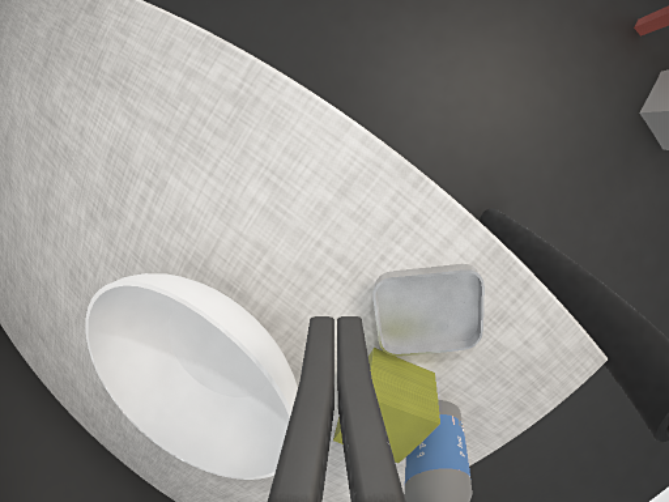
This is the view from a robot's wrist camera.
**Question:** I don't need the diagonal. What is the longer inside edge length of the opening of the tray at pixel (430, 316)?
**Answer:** 63 millimetres

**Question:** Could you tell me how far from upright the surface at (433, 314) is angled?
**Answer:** 90°

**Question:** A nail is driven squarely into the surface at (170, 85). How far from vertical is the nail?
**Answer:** 0°

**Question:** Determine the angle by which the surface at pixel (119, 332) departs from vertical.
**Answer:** 28°

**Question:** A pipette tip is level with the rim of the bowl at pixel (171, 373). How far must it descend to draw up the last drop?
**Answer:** 59 millimetres

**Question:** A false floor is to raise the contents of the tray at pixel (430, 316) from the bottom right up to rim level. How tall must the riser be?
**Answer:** 8 millimetres

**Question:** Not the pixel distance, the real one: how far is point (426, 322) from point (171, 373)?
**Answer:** 217 millimetres

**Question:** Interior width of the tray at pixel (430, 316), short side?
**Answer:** 52 millimetres

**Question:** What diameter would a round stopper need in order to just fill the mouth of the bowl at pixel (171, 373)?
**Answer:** 167 millimetres

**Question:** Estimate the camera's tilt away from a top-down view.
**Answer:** 21°

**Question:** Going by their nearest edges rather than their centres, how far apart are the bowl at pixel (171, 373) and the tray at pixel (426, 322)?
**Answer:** 56 millimetres

